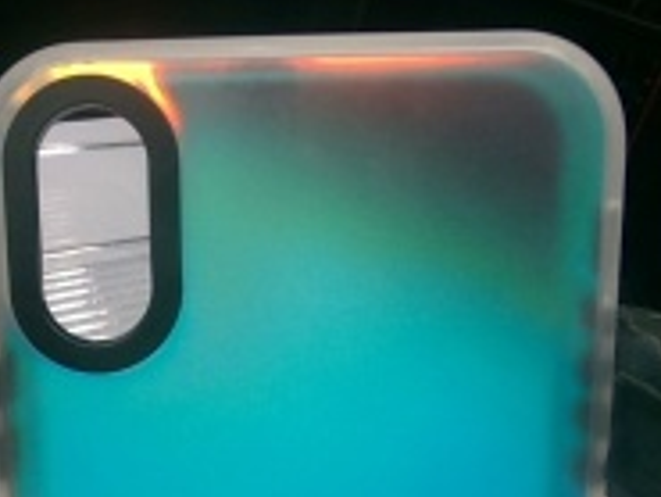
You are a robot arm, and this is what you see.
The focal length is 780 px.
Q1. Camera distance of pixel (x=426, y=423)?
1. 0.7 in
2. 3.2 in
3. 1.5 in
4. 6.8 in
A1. 2

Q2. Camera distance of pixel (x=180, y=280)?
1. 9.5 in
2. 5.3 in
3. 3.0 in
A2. 3

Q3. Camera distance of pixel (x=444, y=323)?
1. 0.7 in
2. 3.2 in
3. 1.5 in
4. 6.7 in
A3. 2

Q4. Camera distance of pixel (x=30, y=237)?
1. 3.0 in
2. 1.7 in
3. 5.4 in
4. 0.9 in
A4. 1

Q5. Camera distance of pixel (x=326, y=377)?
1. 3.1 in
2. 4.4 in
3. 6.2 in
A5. 1

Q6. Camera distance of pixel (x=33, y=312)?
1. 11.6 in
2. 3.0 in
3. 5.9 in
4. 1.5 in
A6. 2

